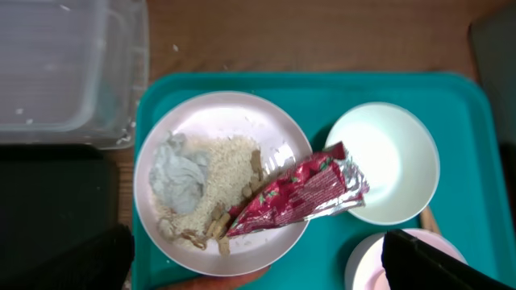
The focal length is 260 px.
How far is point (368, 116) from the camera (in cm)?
28.3
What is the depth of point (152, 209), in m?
0.267
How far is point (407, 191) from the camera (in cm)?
28.2
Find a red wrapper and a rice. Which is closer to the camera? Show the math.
Red wrapper: at (321, 188), depth: about 20.6 cm
Rice: at (230, 171), depth: about 27.7 cm
Depths: 20.6 < 27.7
Answer: red wrapper
